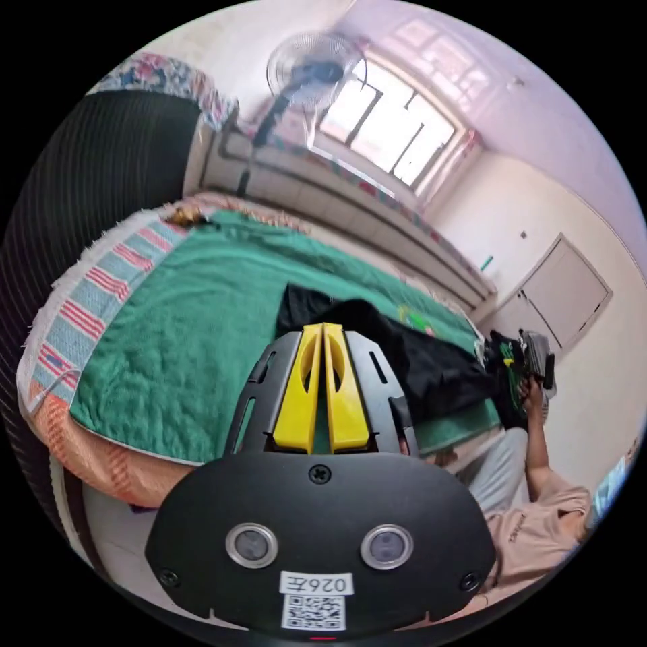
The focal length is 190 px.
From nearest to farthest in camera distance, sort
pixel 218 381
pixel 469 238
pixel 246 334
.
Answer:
pixel 218 381 < pixel 246 334 < pixel 469 238

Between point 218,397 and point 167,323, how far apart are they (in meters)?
0.182

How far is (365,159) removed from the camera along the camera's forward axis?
247.2cm

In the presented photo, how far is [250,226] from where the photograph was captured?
0.606m

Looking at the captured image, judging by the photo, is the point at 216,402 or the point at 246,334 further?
the point at 246,334

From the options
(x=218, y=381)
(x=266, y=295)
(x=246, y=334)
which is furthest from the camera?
(x=266, y=295)

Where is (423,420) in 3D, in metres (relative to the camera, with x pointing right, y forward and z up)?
(0.263, 0.434, -0.247)

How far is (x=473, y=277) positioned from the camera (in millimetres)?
2015

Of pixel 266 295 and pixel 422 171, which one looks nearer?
pixel 266 295

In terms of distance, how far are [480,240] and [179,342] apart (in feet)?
12.760

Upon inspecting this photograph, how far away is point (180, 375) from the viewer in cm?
25.5

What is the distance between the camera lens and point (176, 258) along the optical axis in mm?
381

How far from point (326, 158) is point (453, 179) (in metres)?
3.405

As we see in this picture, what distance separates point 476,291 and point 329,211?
7.835 ft

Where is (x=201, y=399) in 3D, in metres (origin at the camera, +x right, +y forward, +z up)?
(-0.196, 0.250, -0.112)

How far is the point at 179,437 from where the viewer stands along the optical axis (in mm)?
198

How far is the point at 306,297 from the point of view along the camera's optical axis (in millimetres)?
500

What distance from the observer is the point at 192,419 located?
0.225m

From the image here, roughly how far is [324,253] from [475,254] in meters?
3.237

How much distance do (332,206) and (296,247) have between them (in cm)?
91.0

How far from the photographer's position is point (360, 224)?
1.436 m

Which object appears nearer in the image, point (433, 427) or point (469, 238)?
point (433, 427)

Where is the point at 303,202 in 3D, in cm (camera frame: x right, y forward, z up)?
(-16.4, 124.2, 94.8)
